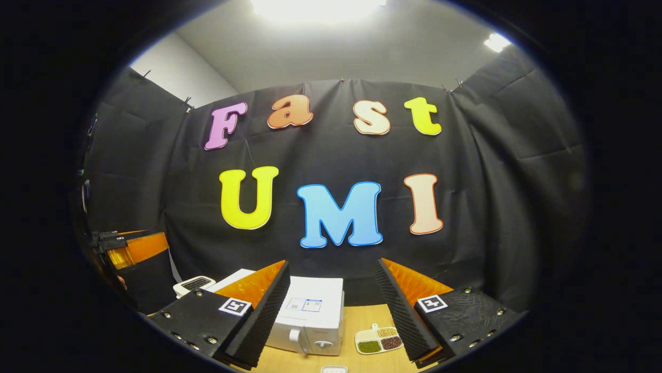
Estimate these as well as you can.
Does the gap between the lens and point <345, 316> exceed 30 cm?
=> yes
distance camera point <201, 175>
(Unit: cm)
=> 72.1 cm
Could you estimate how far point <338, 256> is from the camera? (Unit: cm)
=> 64.8 cm
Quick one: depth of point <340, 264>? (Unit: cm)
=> 64.1 cm
